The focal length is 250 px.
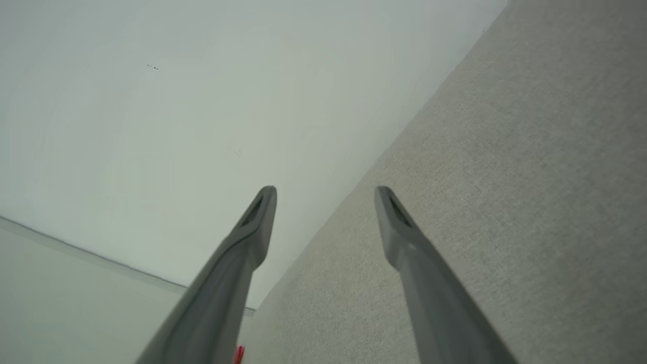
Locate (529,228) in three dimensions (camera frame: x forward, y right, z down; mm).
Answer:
(169, 145, 34)

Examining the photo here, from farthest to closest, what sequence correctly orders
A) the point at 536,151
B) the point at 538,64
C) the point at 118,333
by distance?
the point at 118,333 > the point at 538,64 > the point at 536,151

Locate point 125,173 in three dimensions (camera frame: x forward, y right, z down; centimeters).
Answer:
(71.0, -57.8, -1.9)

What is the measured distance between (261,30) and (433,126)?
0.40 meters

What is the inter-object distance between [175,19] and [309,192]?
504 mm

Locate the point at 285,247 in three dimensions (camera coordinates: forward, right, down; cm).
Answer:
(83.0, -12.5, 22.6)

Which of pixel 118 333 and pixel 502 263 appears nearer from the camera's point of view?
pixel 502 263

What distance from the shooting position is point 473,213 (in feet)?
0.69

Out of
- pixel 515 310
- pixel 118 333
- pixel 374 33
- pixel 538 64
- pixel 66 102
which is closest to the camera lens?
pixel 515 310

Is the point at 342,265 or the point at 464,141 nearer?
the point at 464,141

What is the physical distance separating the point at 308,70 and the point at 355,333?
0.50 metres

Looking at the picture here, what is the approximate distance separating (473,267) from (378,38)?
18.69 inches

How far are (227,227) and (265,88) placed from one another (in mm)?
461

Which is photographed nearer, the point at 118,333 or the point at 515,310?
the point at 515,310

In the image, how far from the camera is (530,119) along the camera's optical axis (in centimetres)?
20.5

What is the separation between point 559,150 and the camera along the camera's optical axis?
17.3 cm

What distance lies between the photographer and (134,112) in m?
0.61

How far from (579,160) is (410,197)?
158mm

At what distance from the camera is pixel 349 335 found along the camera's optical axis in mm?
278

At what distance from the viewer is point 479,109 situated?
267mm

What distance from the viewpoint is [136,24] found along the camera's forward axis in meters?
0.51

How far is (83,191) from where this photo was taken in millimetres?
751

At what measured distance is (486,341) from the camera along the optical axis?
51mm
